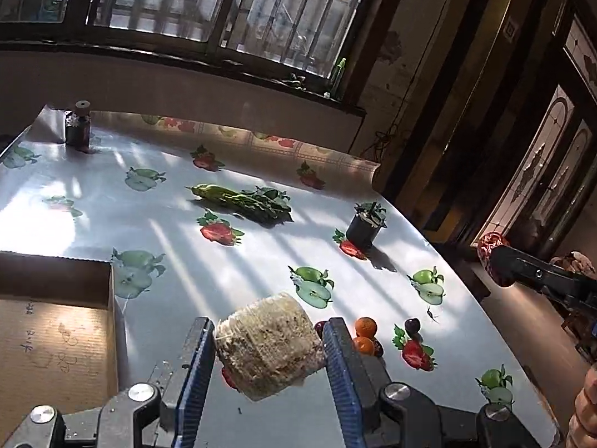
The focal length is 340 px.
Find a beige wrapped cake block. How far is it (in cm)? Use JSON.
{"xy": [267, 349], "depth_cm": 10.3}
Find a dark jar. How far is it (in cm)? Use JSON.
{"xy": [78, 129], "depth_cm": 61.4}
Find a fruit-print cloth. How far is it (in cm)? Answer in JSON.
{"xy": [170, 252], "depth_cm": 48.3}
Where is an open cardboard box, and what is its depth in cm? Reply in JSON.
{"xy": [20, 357], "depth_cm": 26.4}
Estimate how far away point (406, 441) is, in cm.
6.1
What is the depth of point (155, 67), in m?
1.182
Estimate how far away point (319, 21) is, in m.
1.358
